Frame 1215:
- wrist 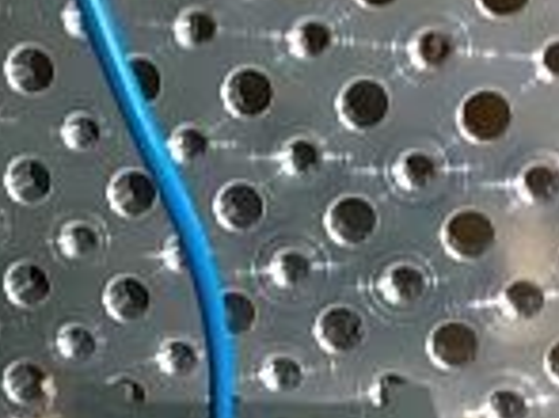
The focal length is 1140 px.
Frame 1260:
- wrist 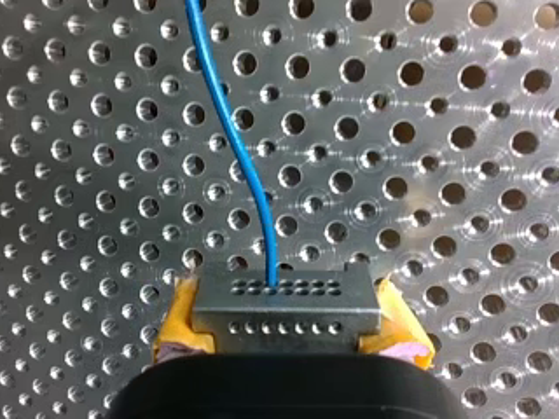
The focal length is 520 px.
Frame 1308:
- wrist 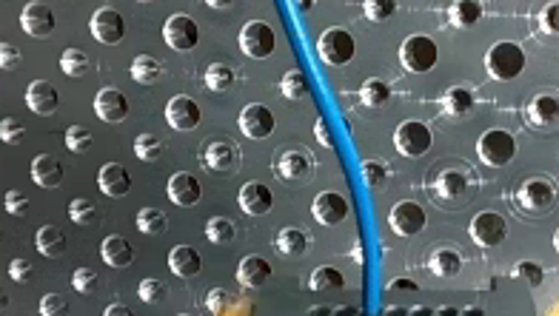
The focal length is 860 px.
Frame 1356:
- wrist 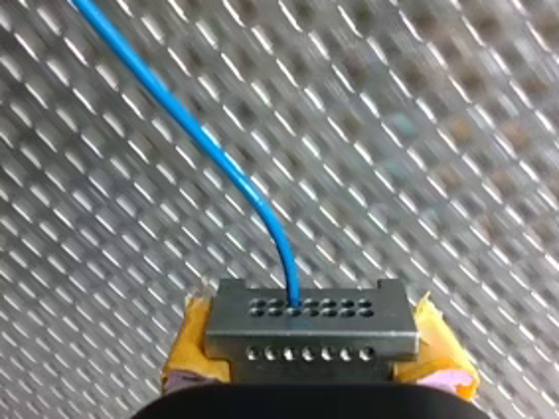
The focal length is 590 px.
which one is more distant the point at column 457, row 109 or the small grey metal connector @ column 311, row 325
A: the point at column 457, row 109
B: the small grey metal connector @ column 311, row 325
A

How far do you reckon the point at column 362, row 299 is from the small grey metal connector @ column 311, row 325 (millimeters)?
15mm

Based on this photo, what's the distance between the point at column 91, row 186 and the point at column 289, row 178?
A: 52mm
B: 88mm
B

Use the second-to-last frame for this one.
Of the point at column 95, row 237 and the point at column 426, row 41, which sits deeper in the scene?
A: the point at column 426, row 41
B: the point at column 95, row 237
B

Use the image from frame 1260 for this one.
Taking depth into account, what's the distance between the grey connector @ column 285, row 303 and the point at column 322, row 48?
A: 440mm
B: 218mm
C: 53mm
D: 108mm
D

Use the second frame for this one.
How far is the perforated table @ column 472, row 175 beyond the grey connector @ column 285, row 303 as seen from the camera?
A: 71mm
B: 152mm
A

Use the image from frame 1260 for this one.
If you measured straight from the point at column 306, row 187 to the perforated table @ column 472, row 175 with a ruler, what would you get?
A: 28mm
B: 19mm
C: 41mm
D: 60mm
D

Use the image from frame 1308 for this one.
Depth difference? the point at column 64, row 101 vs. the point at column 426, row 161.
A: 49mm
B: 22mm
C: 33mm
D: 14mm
C

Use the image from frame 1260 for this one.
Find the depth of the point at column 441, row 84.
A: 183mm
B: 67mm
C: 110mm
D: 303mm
A

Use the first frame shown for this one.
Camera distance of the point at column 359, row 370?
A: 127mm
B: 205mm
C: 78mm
B

